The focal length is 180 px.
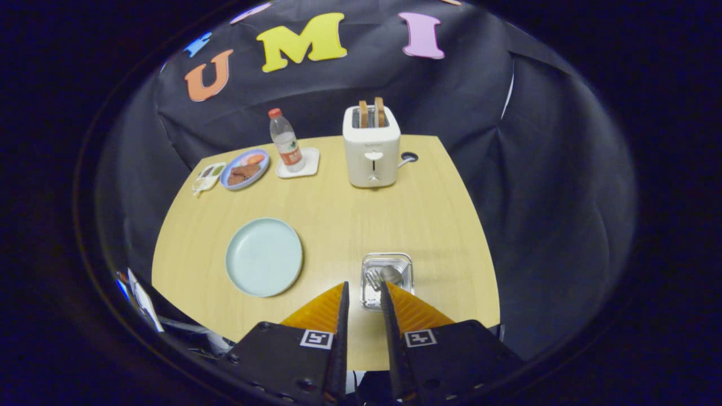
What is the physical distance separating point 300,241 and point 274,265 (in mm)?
91

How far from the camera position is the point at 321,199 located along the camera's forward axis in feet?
1.51

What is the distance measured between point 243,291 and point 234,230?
0.20m

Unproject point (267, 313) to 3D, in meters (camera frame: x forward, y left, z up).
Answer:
(0.272, 0.207, -0.257)

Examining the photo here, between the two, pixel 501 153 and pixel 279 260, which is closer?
pixel 279 260

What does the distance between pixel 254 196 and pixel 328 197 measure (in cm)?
23.8

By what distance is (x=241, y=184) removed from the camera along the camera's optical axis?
470mm

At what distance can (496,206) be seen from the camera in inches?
29.86

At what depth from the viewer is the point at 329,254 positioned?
368mm

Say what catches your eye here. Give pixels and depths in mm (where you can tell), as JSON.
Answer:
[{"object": "water bottle", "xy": [286, 141]}, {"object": "wooden table", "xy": [338, 208], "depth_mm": 441}, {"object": "white toaster", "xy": [371, 148], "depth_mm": 357}, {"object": "pale blue plate", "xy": [264, 257], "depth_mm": 353}, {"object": "wire cutlery holder", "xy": [386, 279]}, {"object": "small sauce dish", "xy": [207, 176]}]

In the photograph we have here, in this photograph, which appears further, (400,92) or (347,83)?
(400,92)

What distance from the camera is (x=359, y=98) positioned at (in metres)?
0.60

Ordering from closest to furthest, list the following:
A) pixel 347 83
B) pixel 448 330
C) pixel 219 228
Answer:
pixel 448 330, pixel 219 228, pixel 347 83

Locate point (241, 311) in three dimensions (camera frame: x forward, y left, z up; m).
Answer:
(0.261, 0.282, -0.272)

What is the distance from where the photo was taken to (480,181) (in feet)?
2.79

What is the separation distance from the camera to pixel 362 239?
1.273 feet

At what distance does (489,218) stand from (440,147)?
0.56 metres

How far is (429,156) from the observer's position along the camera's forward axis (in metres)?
0.56
